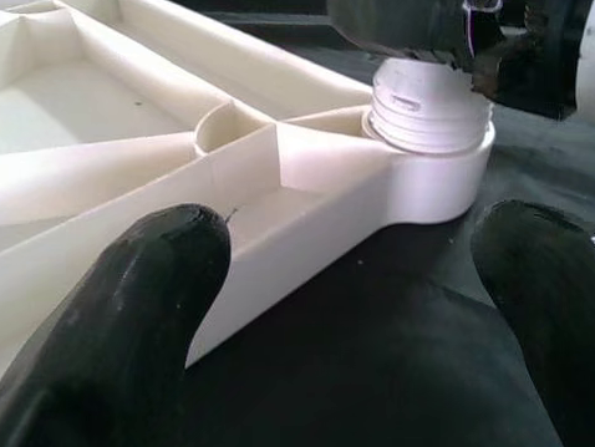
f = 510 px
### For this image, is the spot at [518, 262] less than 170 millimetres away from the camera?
yes

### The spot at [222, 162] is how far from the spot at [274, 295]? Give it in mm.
approximately 53 millimetres

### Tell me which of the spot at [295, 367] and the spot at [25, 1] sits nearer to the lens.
the spot at [295, 367]

